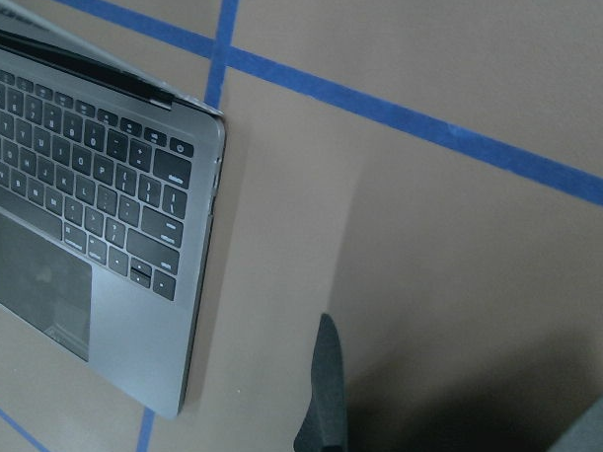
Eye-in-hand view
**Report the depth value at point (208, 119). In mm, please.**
236 mm

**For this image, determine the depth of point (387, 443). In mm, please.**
247 mm

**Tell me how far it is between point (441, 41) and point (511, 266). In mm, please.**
98 mm

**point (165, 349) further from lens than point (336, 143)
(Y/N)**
Y

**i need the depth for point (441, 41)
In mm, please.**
184 mm

